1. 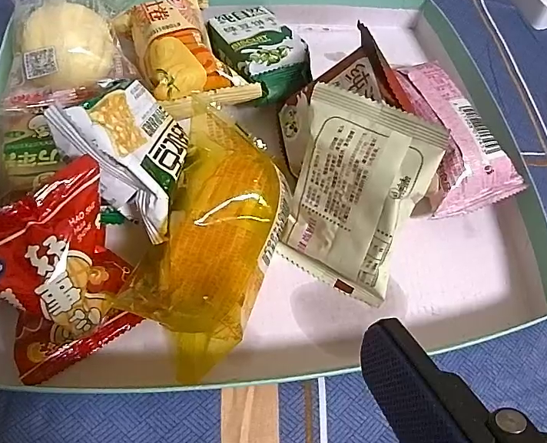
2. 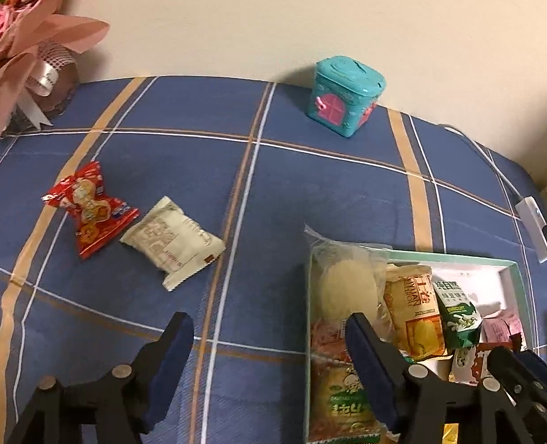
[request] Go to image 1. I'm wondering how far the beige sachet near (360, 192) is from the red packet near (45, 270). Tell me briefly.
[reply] Close to 12.5 centimetres.
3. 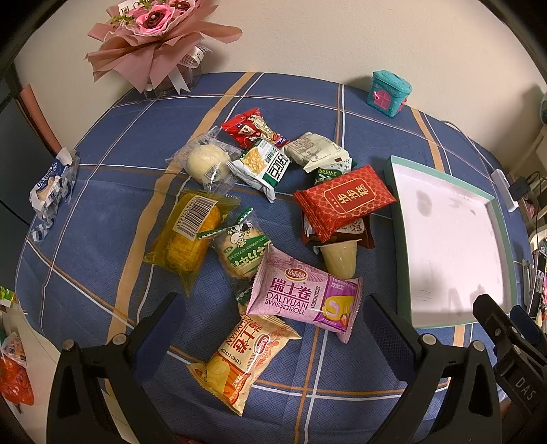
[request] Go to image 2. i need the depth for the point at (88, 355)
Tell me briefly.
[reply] About 17.4 centimetres.
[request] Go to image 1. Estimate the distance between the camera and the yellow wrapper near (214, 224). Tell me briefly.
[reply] Approximately 17.8 centimetres.
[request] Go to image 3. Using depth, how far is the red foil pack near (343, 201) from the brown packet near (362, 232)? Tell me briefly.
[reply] About 3.9 centimetres apart.
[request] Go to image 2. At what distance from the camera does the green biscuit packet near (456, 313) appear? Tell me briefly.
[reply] 18.5 centimetres from the camera.
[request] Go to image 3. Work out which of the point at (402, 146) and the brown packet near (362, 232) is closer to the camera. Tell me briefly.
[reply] It's the brown packet near (362, 232).
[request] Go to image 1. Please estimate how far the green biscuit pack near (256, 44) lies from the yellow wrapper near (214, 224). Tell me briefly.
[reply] About 11.6 centimetres apart.
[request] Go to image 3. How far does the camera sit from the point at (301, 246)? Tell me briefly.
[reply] 22.3 centimetres.
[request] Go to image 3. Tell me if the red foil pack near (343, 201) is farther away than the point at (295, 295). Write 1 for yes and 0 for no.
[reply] 1
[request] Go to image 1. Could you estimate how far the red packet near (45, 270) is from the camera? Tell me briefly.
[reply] Close to 15.0 centimetres.
